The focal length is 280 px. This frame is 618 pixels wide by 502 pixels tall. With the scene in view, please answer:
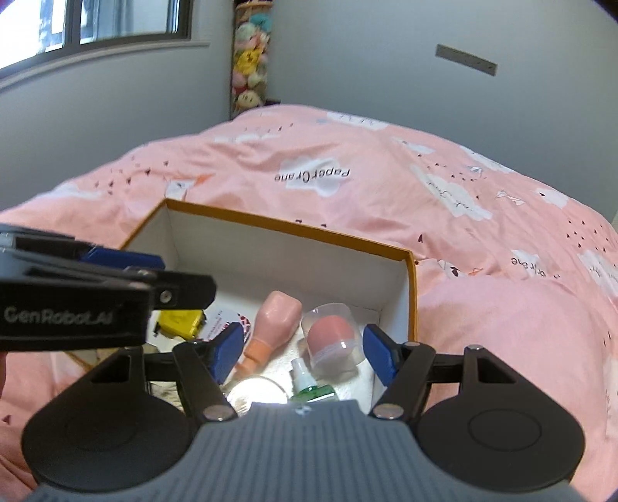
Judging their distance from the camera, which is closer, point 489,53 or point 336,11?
point 489,53

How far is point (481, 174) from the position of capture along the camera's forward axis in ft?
2.605

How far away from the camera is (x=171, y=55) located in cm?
123.0

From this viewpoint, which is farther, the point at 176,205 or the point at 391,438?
the point at 176,205

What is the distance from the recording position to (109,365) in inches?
2.81

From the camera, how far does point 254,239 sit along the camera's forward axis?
324mm

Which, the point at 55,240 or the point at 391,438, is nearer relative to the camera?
the point at 391,438

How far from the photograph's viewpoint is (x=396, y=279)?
0.320 m

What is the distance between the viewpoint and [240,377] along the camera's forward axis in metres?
0.271

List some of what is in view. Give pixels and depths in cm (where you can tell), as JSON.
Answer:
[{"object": "pink sponge", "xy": [331, 334], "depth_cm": 27.7}, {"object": "green spray bottle", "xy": [311, 388], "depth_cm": 26.7}, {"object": "pink bottle", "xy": [276, 320], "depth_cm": 30.4}, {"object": "window", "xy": [96, 23]}, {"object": "orange-rimmed white box", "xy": [290, 228], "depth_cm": 30.4}, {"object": "glass jar", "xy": [256, 390]}]

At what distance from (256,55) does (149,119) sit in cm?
87.8

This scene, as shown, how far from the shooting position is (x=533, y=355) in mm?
196

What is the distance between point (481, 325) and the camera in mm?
259

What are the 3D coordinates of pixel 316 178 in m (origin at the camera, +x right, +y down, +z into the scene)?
(0.026, -0.170, 0.591)

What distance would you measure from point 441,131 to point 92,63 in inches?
82.22

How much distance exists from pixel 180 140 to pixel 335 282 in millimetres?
619

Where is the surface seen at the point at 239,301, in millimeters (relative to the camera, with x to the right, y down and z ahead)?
(-80, 52, 356)

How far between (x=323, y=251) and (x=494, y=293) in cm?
21.2
